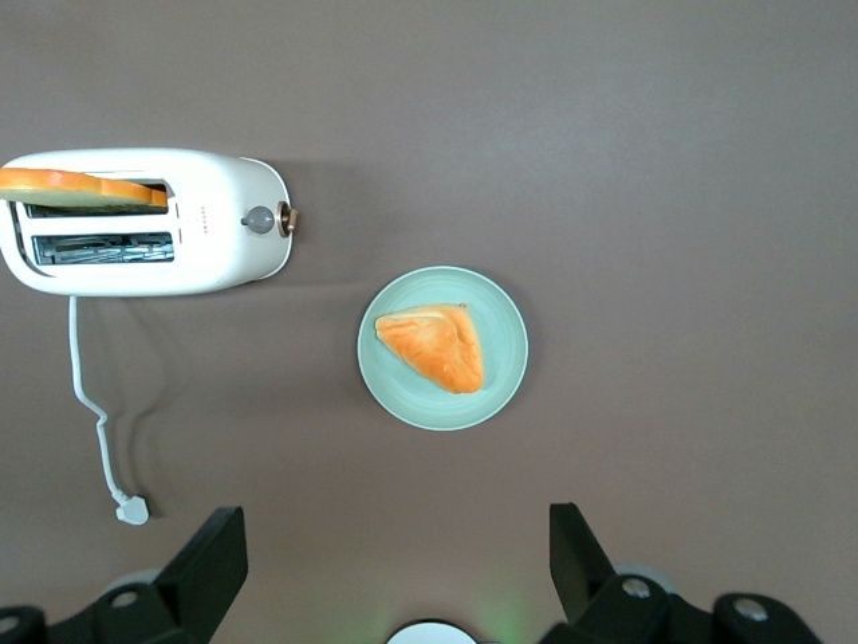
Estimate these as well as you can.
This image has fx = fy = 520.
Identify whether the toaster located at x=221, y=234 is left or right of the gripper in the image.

left

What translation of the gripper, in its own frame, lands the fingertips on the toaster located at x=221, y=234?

left: 17.7 cm; up: 9.2 cm; forward: 30.5 cm

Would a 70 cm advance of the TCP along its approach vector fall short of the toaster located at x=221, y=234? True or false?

false

